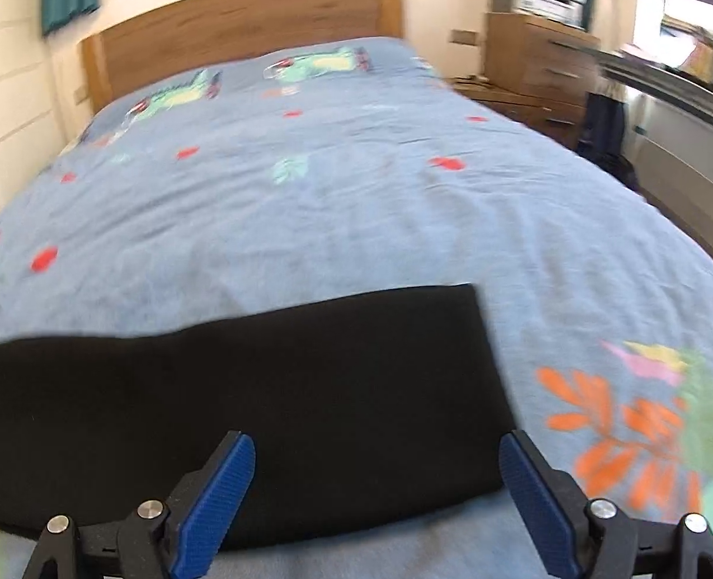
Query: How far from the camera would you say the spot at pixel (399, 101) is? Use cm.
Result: 77.1 cm.
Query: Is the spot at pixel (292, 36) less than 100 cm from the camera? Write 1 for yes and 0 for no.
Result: 0
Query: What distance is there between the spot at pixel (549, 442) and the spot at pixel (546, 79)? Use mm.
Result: 1840 mm.
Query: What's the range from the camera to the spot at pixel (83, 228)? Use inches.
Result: 15.8 in.
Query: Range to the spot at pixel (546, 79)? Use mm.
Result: 1374 mm.
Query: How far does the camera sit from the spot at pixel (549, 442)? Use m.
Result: 0.171 m.
